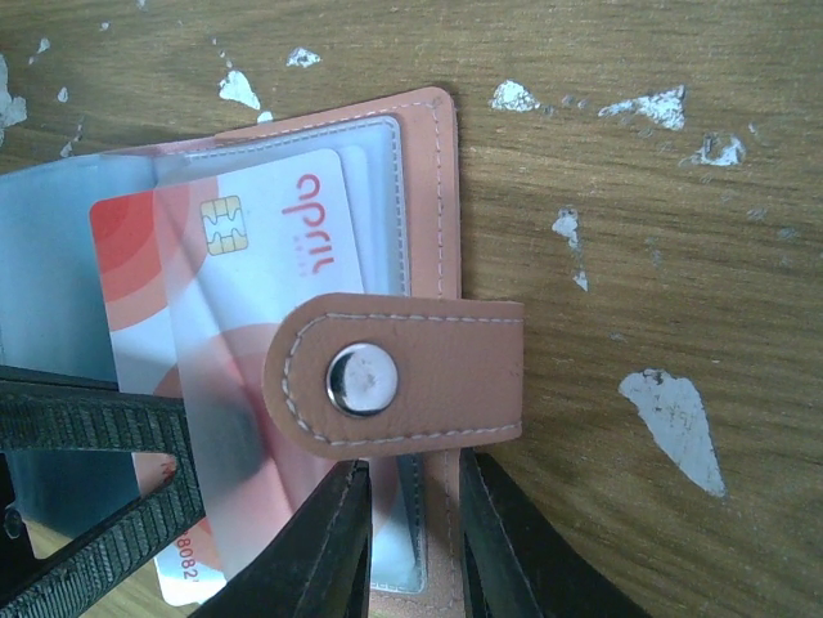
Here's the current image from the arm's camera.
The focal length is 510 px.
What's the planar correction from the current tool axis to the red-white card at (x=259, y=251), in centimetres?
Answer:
left: 3.2, then up: 3.7
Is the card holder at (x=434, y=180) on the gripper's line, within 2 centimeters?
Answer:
Nope
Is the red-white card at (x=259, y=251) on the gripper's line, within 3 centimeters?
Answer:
Nope
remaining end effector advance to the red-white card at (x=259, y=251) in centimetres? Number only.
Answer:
2.7
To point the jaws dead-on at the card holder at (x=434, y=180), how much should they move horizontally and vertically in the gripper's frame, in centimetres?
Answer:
right: 0.3, then up: 5.1
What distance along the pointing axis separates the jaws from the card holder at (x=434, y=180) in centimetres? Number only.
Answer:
2.6
